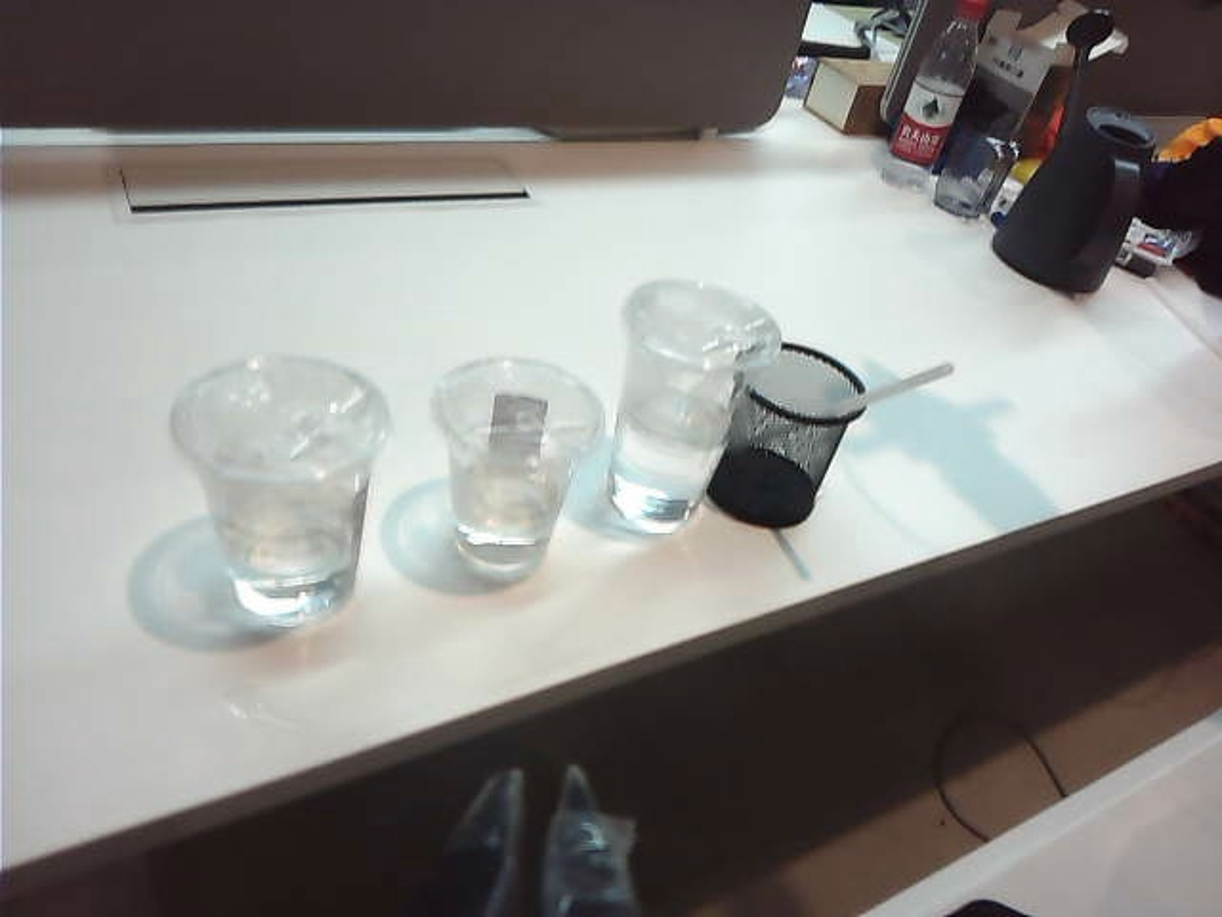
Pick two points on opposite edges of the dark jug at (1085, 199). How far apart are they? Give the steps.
True span ≈ 11.7 cm
Edges: (1038, 170), (1128, 227)
Apparent span = sqrt((1128 - 1038)^2 + (227 - 170)^2) = 107 px
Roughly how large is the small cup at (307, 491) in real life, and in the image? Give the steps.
True span ≈ 13.8 cm
Edges: (255, 358), (348, 597)
Apparent span = sqrt((348 - 255)^2 + (597 - 358)^2) = 256 px
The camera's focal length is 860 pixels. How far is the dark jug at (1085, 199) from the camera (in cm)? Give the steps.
Depth = focal length * true span / apparent span = 860 * 11.7 / 107 = 94.0 cm
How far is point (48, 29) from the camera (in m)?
0.734
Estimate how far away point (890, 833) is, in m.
1.259
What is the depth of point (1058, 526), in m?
0.693
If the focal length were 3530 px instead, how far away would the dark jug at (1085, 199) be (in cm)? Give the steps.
Depth = focal length * true span / apparent span = 3530 * 11.7 / 107 = 386.0 cm
